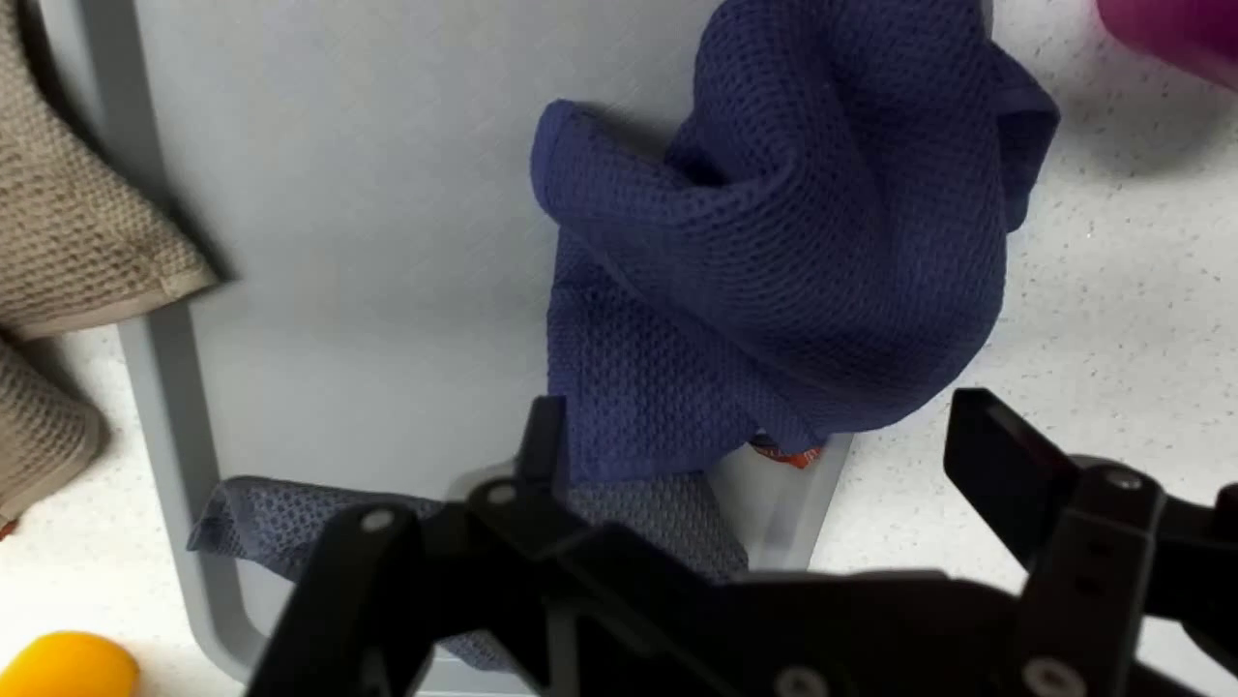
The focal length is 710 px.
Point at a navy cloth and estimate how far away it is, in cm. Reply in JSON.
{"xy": [780, 264], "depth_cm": 20.5}
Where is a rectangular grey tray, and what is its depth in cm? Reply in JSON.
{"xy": [324, 119], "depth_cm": 25.5}
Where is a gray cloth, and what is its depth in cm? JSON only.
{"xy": [264, 519], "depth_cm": 32.2}
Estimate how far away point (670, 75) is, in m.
0.254
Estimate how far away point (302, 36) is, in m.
0.241
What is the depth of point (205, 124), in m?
0.253
